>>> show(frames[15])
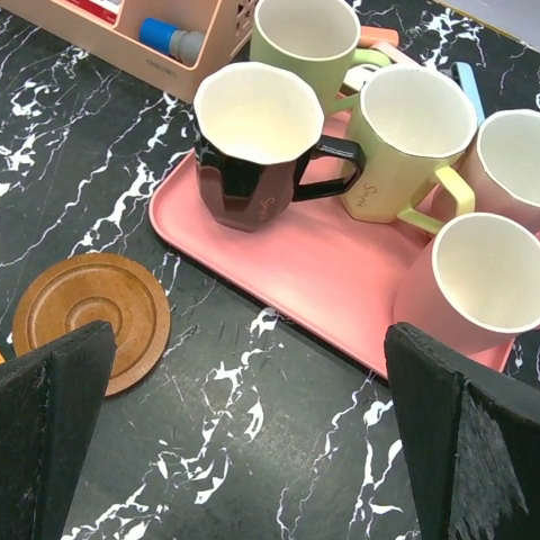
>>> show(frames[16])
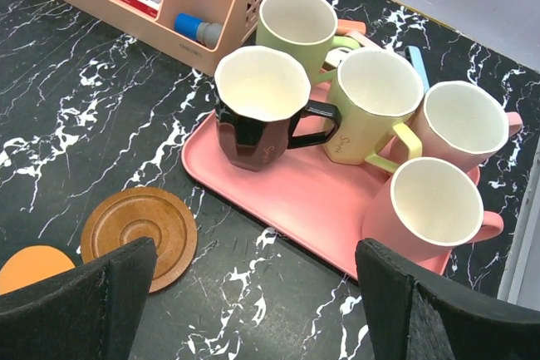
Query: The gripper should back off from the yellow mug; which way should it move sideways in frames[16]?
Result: left
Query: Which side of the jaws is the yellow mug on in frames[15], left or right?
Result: right
